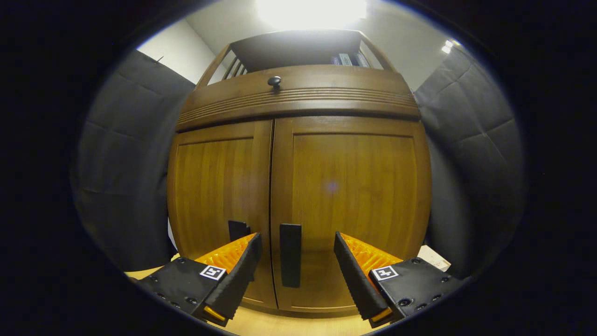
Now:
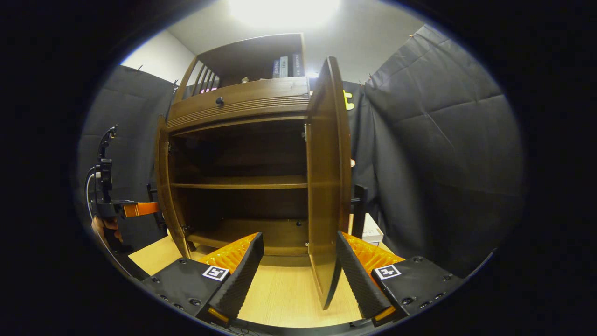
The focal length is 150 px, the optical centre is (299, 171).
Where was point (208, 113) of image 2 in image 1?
[251, 101]
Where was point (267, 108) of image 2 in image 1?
[368, 102]
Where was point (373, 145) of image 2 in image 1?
hidden
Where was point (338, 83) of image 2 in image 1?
moved
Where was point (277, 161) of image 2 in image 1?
hidden
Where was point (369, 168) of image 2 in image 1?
hidden
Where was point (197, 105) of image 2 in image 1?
[233, 90]
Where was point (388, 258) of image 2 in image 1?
on the gripper
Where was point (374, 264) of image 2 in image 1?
on the gripper
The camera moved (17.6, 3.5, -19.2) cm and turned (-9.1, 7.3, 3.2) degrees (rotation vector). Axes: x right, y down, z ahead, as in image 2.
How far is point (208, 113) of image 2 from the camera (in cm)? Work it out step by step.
Same point in image 1: (251, 101)
Lens distortion: too large to triangulate
Depth by eye ≈ 40.1 cm
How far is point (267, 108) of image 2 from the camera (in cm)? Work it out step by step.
Same point in image 1: (368, 102)
Lens distortion: too large to triangulate
Depth by eye ≈ 39.6 cm
